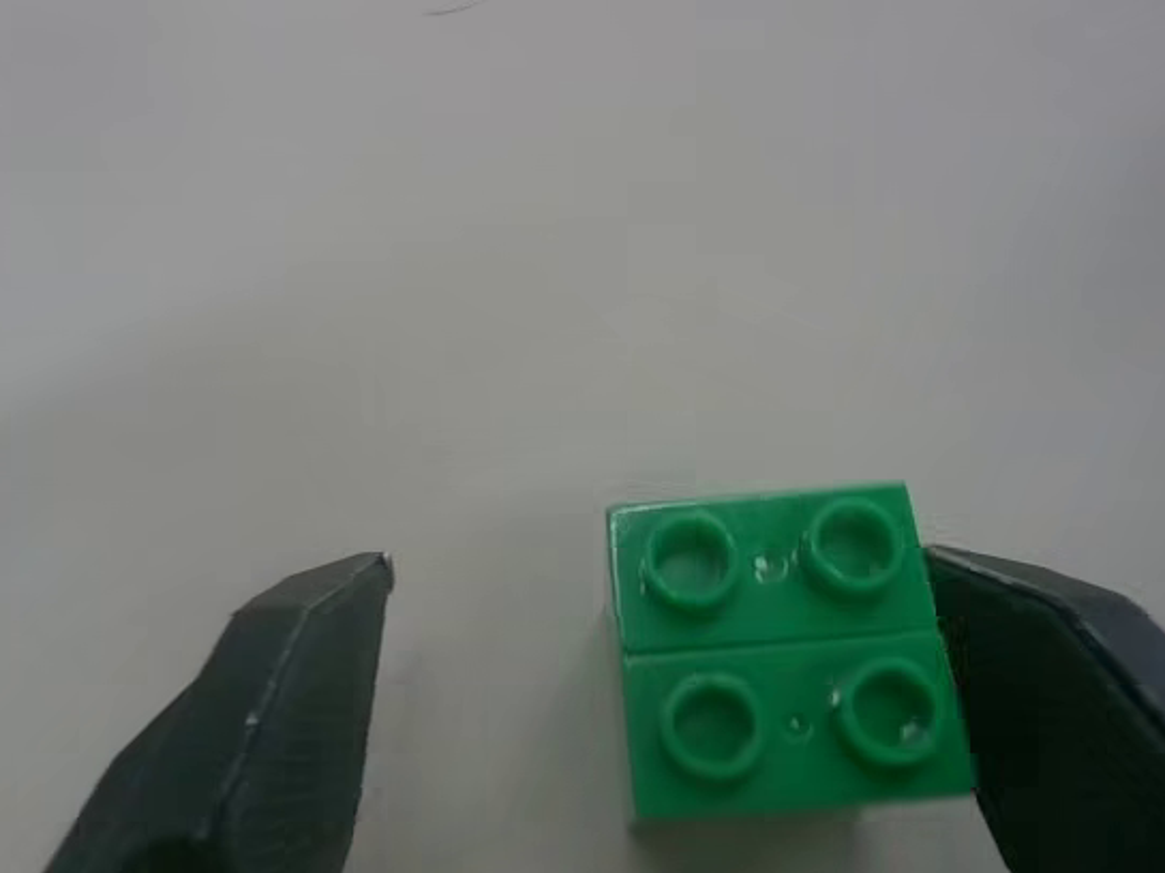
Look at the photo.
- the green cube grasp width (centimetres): 3
